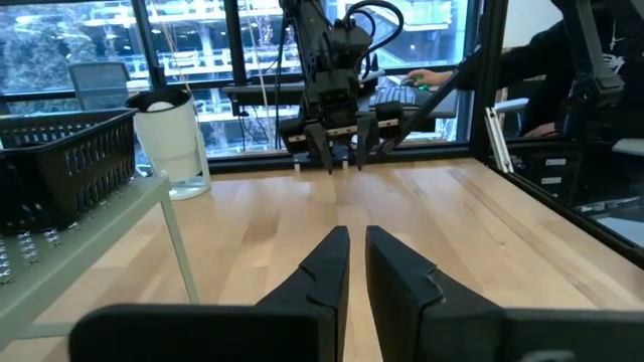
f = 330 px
From this vantage point, how far off is the point at column 378, row 196, in mm? Reply in plain English. Around 570 millimetres.
Is the point at column 321, row 62 more than 200 millimetres from where the picture was taken? (Y/N) Y.
At what distance from the camera does the point at column 81, row 207 appear, in mm? Reply in plain English. 206 millimetres from the camera.
Estimate depth: the point at column 565, row 132. (Unit: mm) Reply in plain English. Its depth is about 765 millimetres.
What depth would a depth sensor at the camera report for the point at column 439, row 288, in mm? Reply in plain English. Roughly 65 millimetres from the viewpoint.
camera to the point at column 599, row 72 distance pls
(Unit: mm) Reply in plain English. Close to 683 millimetres.
is the camera less than 300 millimetres away from the point at column 147, row 101
(Y/N) N.
